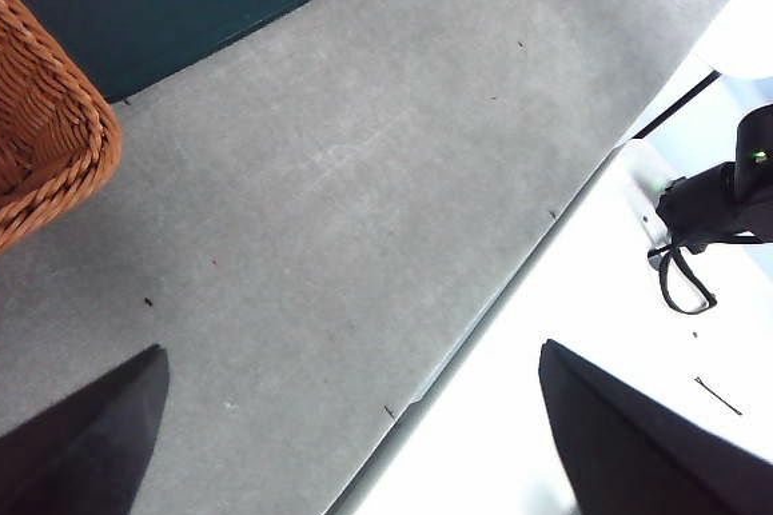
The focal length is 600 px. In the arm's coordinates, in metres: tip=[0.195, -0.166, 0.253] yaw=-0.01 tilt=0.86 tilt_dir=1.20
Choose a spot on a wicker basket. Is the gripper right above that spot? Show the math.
Wicker basket: pixel (18, 132)
Where the gripper would land: (192, 445)
Gap right in the picture: about -0.109 m
Gap up in the picture: about 0.148 m
Picture right, in the arm's axes = (cos(yaw), sin(yaw)) = (cos(-0.01), sin(-0.01)) = (1.000, -0.010)
Picture up, in the arm's axes = (-sin(yaw), cos(yaw)) = (0.010, 1.000)
Move = gap right * picture right + gap up * picture up = -0.109 * (1.000, -0.010) + 0.148 * (0.010, 1.000) = (-0.108, 0.149) m
Goal = tip + move = (0.195, -0.166) + (-0.108, 0.149) = (0.087, -0.017) m
Distance to move = sqrt((-0.108)^2 + 0.149^2) = 0.184 m
Lined up (within 0.02 m)? 0.184 >= 0.02, so no
